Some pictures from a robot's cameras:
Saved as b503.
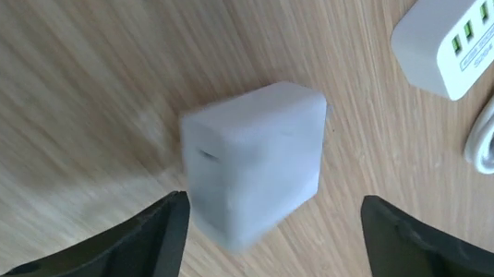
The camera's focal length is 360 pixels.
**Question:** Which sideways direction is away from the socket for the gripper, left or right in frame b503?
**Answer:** Left

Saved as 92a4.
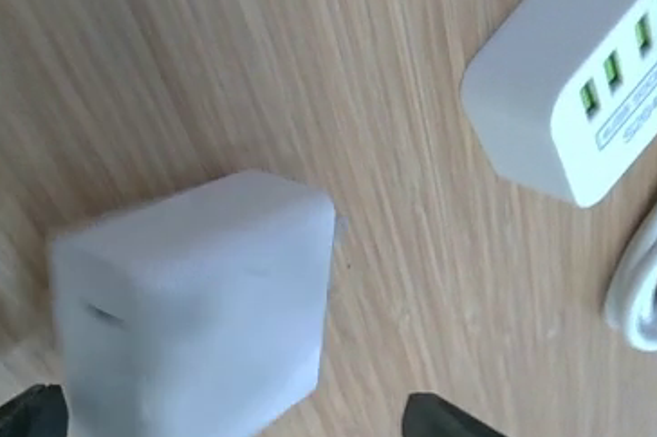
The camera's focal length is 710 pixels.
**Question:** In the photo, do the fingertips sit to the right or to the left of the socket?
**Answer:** Left

